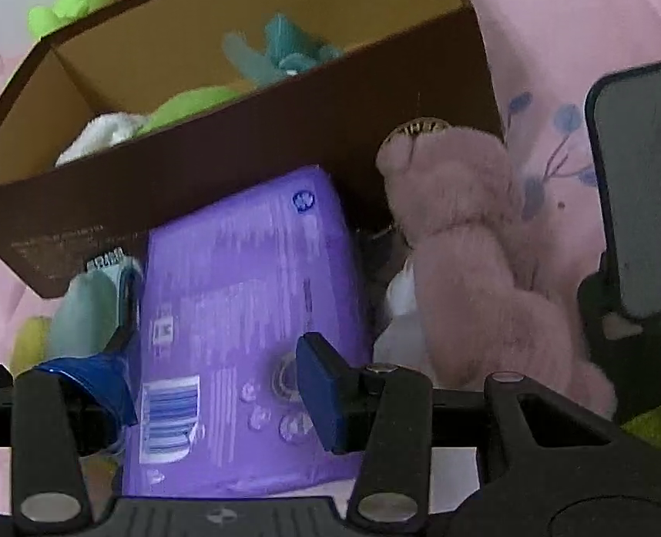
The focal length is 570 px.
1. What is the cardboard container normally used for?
It is normally used for storing or carrying things.
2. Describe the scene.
A brown cardboard box holding some soft-looking green, white and teal items sits on pink fabric with a blue plant print. In front of it are a purple plastic-wrapped pack, a pink plush toy and other items. Black gripper parts, one with a blue pad, reach in from the bottom.
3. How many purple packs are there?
There is one purple pack.
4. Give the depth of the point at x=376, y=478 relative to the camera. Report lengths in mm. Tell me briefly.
Maybe 68 millimeters.
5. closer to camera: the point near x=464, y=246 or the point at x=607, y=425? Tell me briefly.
The point at x=607, y=425, by the look of it.
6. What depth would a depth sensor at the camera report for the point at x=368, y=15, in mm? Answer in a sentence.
It's roughly 427 millimeters from the lens.
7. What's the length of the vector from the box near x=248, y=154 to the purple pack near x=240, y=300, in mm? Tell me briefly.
roughly 72 millimeters
